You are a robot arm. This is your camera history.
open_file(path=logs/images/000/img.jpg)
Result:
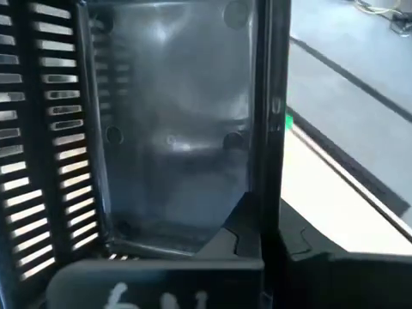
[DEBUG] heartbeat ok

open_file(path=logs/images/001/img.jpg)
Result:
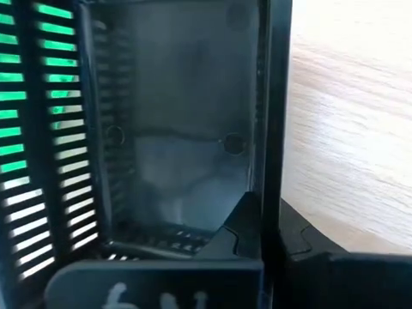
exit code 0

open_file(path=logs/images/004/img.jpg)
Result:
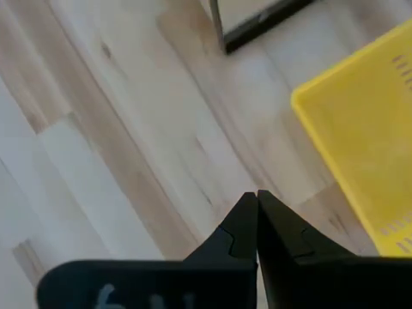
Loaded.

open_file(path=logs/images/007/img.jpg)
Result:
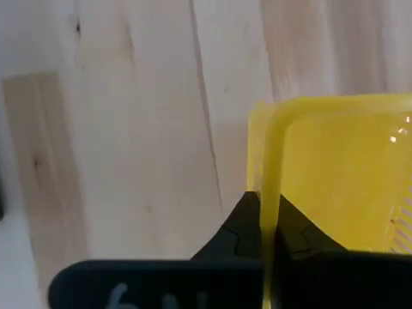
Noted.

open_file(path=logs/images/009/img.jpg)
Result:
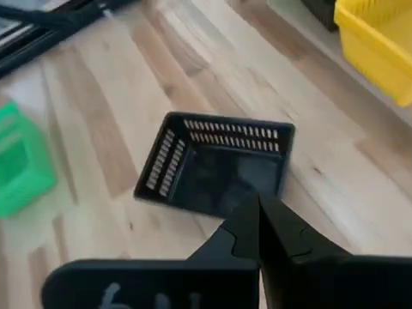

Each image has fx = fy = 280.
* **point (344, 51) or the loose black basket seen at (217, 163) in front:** Point (344, 51)
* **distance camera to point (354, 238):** 10 inches
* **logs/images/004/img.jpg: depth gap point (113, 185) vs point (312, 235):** 8 inches
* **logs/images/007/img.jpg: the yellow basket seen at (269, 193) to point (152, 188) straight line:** 5 inches
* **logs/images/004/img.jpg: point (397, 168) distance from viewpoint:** 9 inches
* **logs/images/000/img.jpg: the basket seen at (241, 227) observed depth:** 3 inches
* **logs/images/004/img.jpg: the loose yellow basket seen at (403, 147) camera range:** 9 inches
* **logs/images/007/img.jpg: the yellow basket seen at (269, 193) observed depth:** 3 inches
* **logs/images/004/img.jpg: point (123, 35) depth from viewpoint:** 10 inches
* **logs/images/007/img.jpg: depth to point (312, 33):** 7 inches
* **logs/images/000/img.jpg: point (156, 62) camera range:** 7 inches
